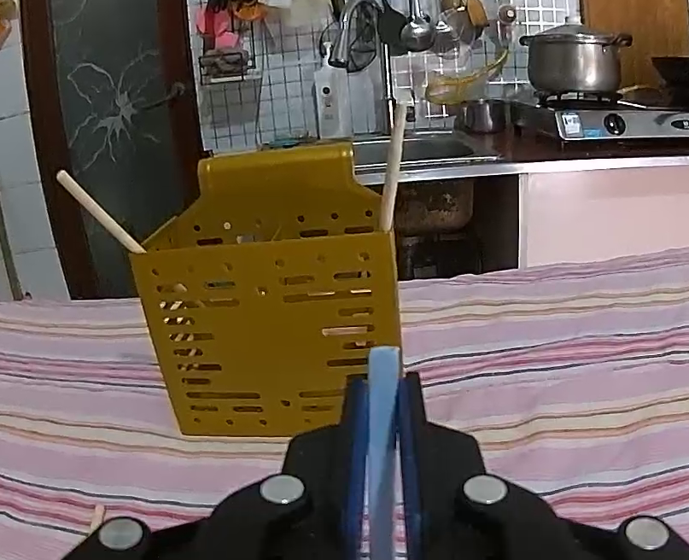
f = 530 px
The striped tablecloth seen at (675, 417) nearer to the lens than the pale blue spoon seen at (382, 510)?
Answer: No.
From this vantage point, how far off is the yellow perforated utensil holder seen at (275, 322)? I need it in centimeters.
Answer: 29.7 cm.
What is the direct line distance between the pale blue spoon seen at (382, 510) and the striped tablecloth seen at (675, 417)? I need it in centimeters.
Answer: 25.9 cm.
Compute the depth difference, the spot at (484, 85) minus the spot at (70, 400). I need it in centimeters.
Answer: 109.0 cm.
